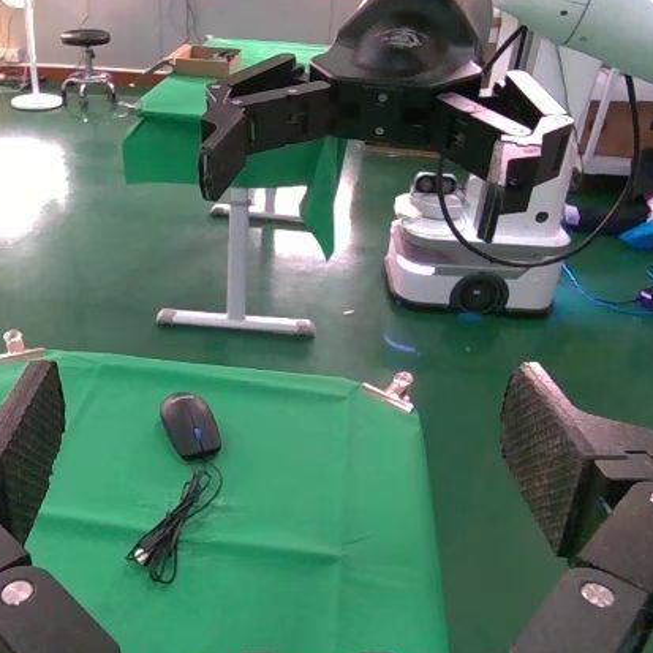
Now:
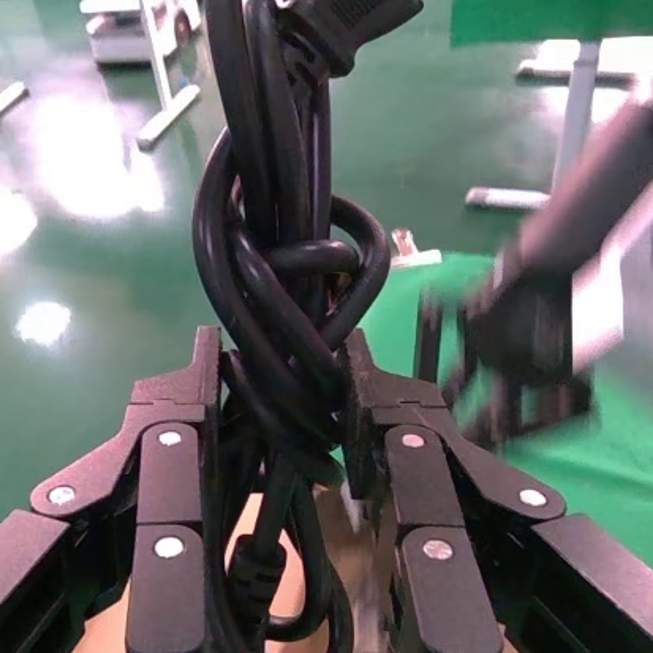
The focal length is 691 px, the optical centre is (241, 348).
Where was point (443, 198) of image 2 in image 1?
[139, 318]
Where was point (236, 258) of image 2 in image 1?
moved
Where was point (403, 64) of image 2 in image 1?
[115, 199]
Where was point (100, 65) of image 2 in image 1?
out of view
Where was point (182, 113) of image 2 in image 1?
out of view
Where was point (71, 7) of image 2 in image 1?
out of view
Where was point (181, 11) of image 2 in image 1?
out of view
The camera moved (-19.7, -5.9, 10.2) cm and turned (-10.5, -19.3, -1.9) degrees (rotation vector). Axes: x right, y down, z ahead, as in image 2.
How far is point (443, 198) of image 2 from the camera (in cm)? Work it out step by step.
Same point in image 1: (139, 318)
Lens distortion: small
Corrected for the turn = (139, 318) rotated by (10.5, 19.3, 1.9) degrees = (378, 187)
Parallax in x = 378 − 443 = -65 px
Pixels from centre = 378 − 241 = 137 px
Depth = (focal length × move right − pixels from centre × move ahead) / parallax = (691 × (-19.7) − 137 × 10.2) / (-65) = (-13612.7 − 1397.4) / (-65) = -15010.1 / (-65) = 230.9 cm
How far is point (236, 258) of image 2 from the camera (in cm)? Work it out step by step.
Same point in image 1: it moved, so can't triangulate
Depth ≈ 14.3 cm
